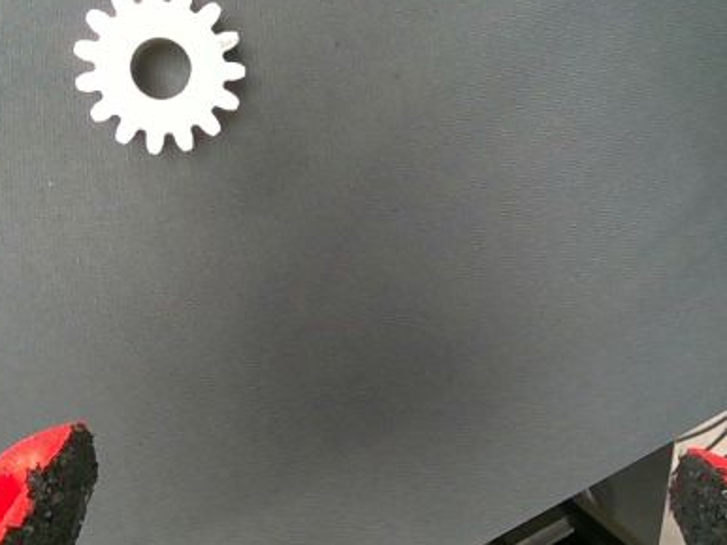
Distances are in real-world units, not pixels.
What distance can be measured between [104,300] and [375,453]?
10.0cm

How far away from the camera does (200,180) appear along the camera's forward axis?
209 millimetres

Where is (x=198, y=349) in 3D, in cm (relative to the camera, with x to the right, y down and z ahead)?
(-5.0, 2.4, 22.0)

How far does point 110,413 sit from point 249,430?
0.043 metres

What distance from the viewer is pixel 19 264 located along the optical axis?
0.668 ft

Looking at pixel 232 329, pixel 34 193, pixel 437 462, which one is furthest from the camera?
pixel 437 462

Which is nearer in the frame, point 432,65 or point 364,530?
point 432,65

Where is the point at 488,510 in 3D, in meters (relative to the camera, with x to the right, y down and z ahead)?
(0.043, 0.082, 0.255)

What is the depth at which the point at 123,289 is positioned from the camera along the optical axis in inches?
8.33

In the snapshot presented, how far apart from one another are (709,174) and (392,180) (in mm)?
105

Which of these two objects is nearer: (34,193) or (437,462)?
(34,193)

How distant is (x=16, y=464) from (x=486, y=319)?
0.177 metres

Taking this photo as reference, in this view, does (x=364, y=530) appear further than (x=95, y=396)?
Yes

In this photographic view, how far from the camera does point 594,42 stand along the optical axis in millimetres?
225

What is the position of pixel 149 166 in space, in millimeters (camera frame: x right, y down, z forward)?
(-61, -30, 205)

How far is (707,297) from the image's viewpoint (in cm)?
25.3

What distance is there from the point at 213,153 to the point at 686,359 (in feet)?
0.568

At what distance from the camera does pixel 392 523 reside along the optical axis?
0.248 m

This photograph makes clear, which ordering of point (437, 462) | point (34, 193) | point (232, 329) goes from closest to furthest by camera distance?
point (34, 193), point (232, 329), point (437, 462)

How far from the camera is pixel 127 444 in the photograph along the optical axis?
22.3 cm

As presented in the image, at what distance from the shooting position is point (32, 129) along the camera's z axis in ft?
0.643

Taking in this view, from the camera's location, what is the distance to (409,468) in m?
0.244

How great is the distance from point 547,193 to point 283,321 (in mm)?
91
